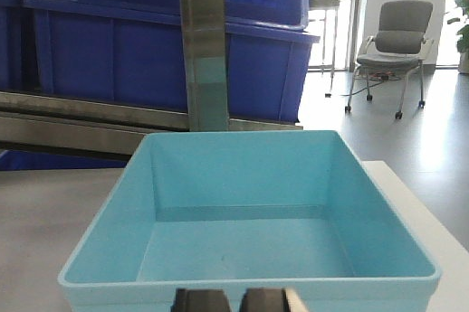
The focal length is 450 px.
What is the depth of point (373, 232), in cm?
40.0
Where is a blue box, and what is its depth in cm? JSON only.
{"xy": [232, 212], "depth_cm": 58.1}
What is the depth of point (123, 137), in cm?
73.7
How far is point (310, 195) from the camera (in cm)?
58.9
